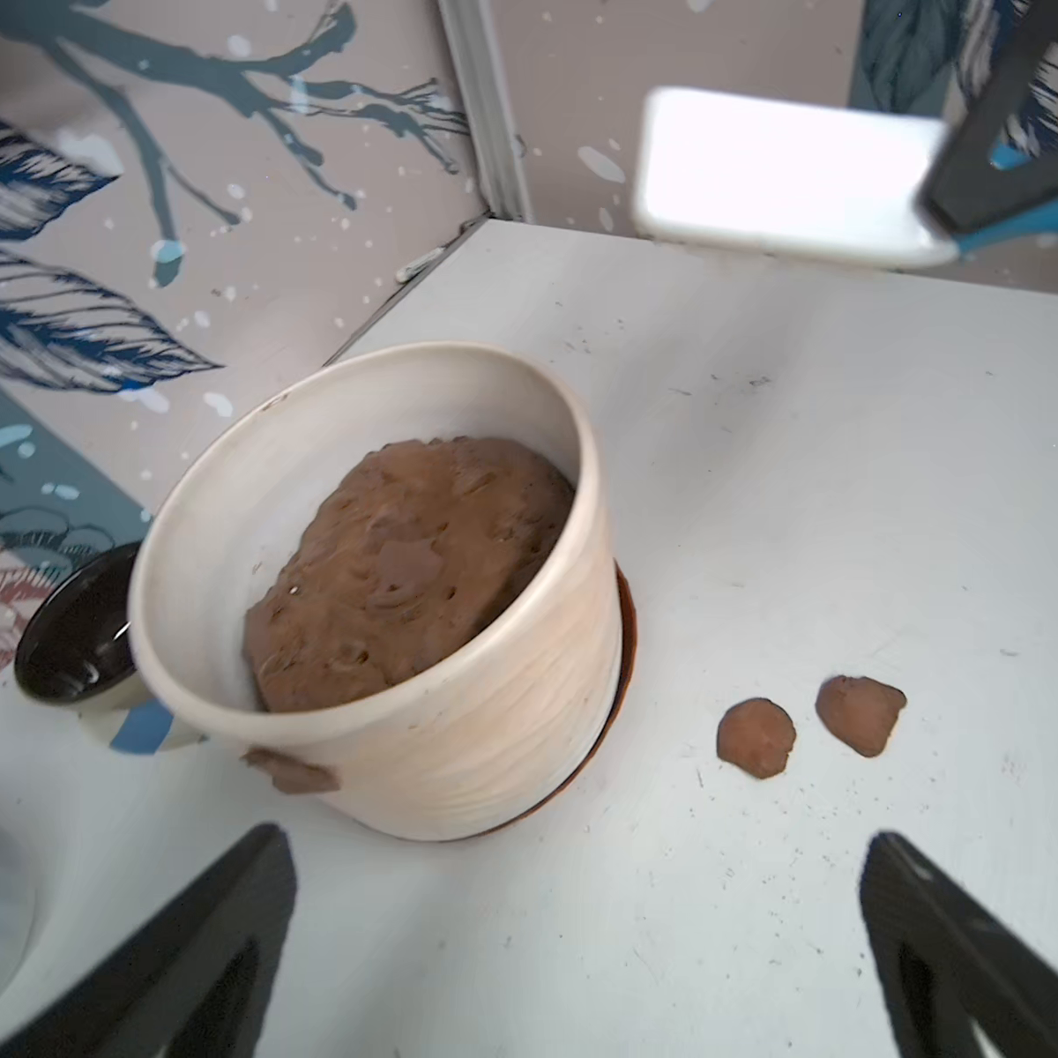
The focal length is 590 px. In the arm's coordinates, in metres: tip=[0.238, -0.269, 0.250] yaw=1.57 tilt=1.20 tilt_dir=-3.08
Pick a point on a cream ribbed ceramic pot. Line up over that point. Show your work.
Cream ribbed ceramic pot: at (458, 747)
Where the gripper would land: (665, 997)
Gap right in the picture ~ -0.065 m
Gap up in the picture ~ 0.063 m
Picture right, in the arm's axes = (cos(yaw), sin(yaw)) = (cos(1.57), sin(1.57)) = (0.001, 1.000)
Picture up, in the arm's axes = (-sin(yaw), cos(yaw)) = (-1.000, 0.001)
Move = gap right * picture right + gap up * picture up = -0.065 * (0.001, 1.000) + 0.063 * (-1.000, 0.001) = (-0.063, -0.065) m
Target = tip + move = (0.238, -0.269) + (-0.063, -0.065) = (0.175, -0.334) m
Distance to move = sqrt((-0.063)**2 + (-0.065)**2) = 0.091 m
Already lined up (within 0.02 m)? 0.091 >= 0.02, so no
